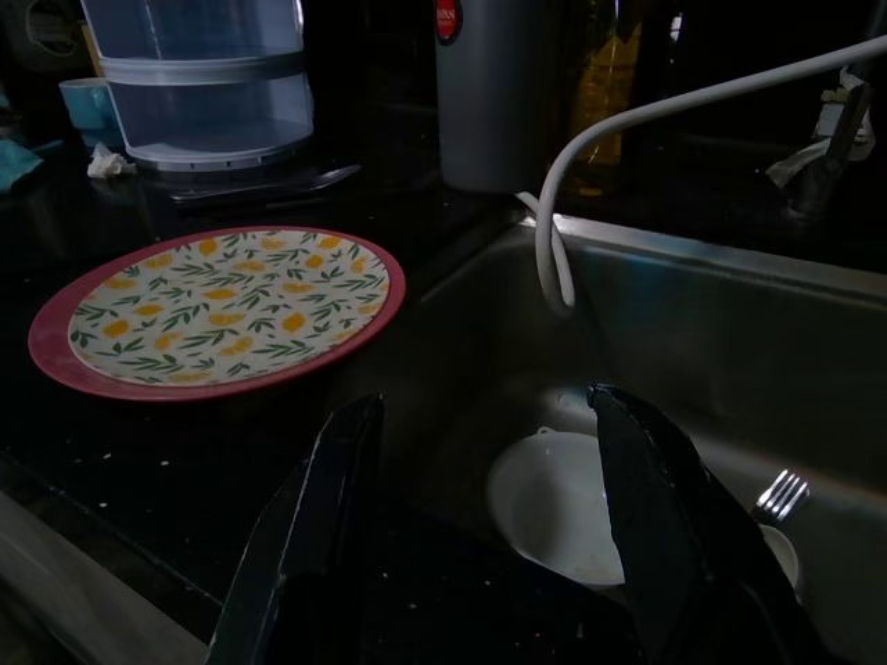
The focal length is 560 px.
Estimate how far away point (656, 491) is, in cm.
8.1
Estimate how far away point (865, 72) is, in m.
0.399
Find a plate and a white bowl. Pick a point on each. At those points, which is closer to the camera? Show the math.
Plate: pixel (222, 306), depth ≈ 34.1 cm
White bowl: pixel (561, 504), depth ≈ 48.0 cm
Depths: 34.1 < 48.0
Closer to the camera: plate
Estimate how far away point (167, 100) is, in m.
0.600
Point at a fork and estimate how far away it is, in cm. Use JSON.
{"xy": [780, 493], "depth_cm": 47.0}
